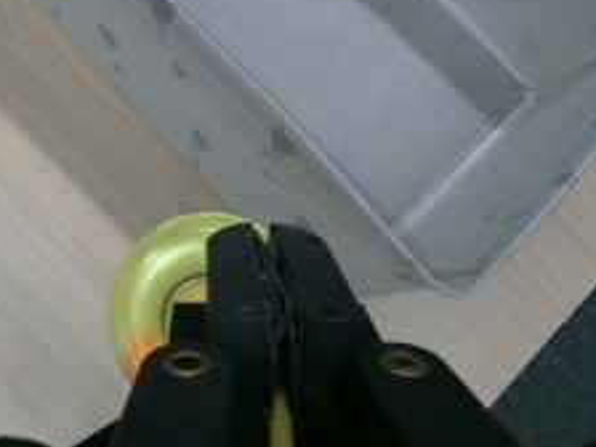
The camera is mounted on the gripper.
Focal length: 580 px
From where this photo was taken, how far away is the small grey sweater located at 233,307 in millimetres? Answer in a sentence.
This image doesn't seem to have a small grey sweater in it.
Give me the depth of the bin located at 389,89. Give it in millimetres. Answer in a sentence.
It's roughly 522 millimeters from the lens.
